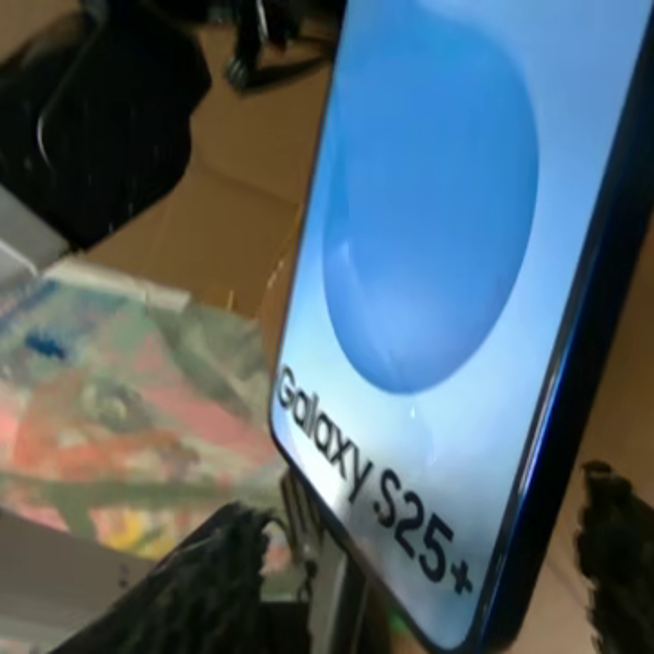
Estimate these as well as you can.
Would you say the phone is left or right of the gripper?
right
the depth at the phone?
about 7.0 centimeters
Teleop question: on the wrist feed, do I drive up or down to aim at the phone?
up
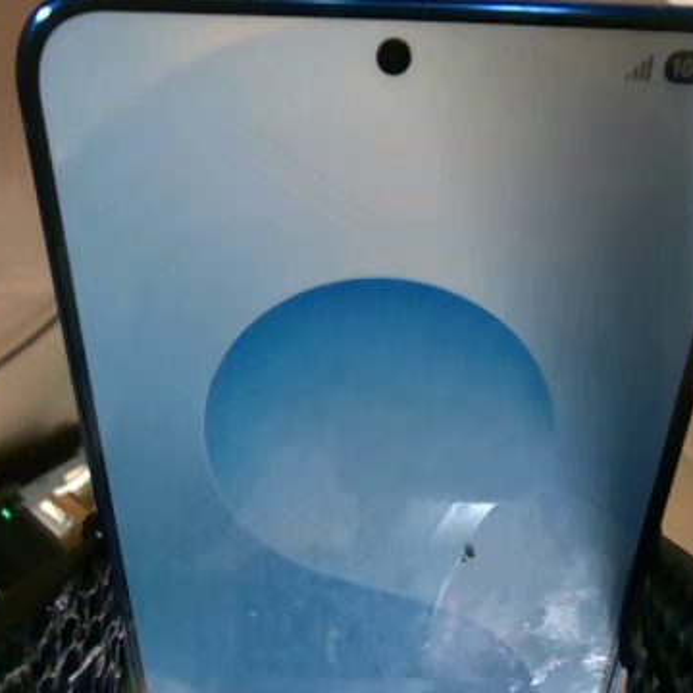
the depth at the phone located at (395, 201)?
about 6.9 centimeters
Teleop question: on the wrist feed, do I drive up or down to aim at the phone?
up
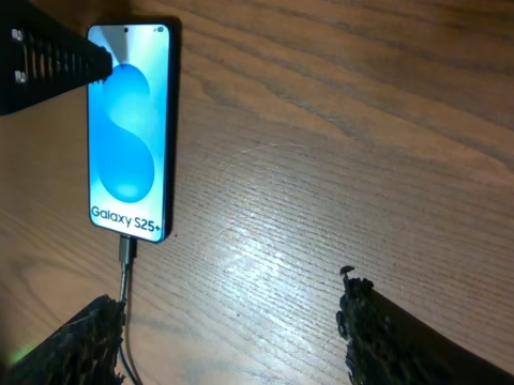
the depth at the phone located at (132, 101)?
about 24.6 centimeters
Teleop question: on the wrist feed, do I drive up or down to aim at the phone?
up
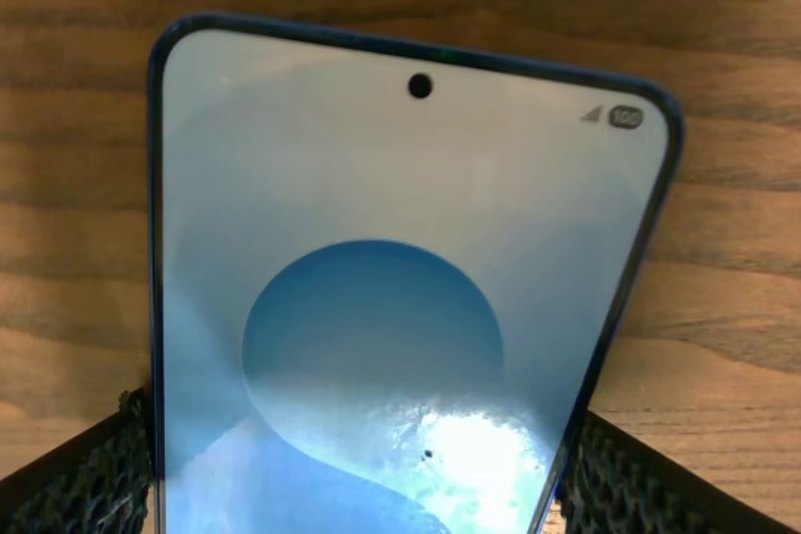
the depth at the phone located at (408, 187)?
about 7.2 centimeters
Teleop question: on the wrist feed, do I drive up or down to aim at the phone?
up
